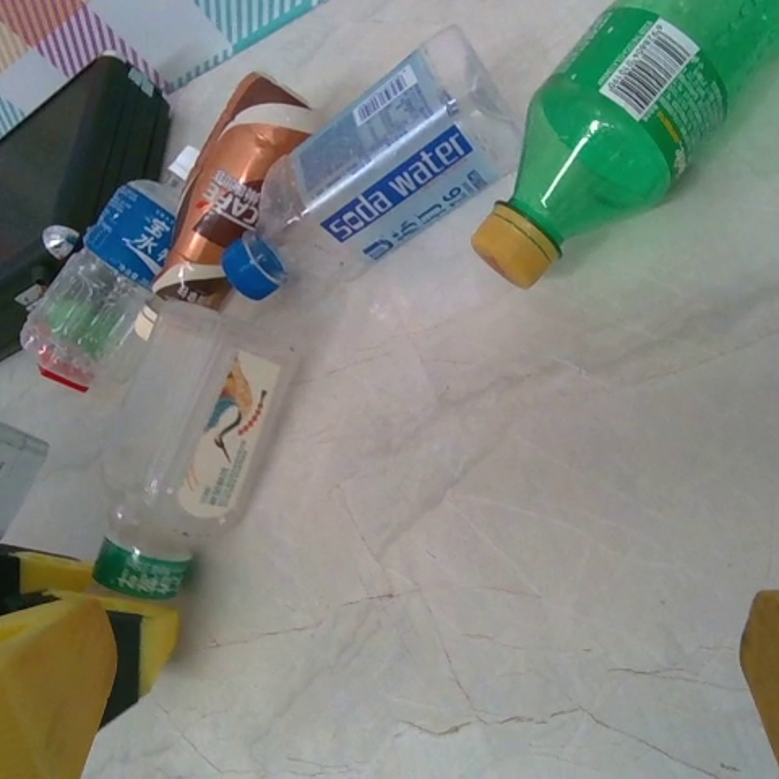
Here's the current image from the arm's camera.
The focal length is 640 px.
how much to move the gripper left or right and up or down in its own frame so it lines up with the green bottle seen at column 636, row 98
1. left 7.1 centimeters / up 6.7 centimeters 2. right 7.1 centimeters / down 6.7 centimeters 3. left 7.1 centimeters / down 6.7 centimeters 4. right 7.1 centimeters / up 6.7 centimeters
4.
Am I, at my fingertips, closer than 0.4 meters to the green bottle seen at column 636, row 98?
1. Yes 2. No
1.
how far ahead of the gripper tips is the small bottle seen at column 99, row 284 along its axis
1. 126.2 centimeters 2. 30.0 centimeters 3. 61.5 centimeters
2.
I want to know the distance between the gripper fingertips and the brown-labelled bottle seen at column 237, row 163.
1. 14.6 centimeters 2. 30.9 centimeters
2.
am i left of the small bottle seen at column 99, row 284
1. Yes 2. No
2.
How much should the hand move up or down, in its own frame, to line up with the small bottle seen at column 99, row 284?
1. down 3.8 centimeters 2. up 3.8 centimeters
1.
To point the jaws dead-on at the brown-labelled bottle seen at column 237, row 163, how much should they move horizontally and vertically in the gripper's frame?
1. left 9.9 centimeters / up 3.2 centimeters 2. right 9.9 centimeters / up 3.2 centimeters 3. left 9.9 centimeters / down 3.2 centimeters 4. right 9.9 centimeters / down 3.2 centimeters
1.
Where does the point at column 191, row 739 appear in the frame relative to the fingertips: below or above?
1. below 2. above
1.
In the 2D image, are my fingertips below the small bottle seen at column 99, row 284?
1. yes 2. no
1.
